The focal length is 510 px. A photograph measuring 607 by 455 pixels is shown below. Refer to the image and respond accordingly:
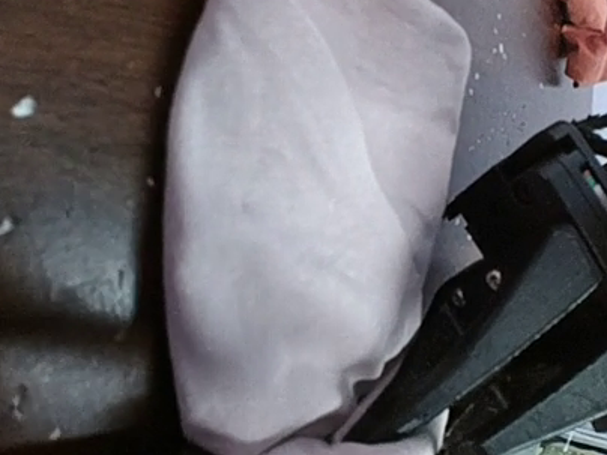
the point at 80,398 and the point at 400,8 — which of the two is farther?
the point at 400,8

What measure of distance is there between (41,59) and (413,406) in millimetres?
104

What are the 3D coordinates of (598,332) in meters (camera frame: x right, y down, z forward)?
(0.080, 0.029, 0.120)

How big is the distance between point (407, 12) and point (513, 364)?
0.100 meters

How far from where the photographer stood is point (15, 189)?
6.2 centimetres

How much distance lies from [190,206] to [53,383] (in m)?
0.037

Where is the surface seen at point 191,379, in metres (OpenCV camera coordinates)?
(-0.020, 0.027, 0.087)

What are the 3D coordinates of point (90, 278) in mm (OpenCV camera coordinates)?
(-33, 8, 74)

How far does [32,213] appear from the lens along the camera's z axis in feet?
0.211

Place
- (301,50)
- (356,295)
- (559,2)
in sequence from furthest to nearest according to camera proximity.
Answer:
(559,2), (356,295), (301,50)

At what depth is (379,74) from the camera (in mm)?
119

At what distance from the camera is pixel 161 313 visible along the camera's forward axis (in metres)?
0.087

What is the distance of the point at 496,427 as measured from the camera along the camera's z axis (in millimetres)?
117

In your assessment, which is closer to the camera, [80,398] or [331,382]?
[80,398]

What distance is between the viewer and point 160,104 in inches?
3.12

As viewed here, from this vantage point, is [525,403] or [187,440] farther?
[525,403]

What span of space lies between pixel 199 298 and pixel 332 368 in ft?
0.126

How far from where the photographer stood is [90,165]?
71 mm

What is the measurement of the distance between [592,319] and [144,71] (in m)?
0.125

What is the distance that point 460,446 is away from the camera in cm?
8.6

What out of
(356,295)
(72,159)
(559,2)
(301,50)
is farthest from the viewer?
(559,2)

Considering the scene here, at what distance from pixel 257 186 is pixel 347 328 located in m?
0.039

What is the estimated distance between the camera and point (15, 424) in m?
0.065
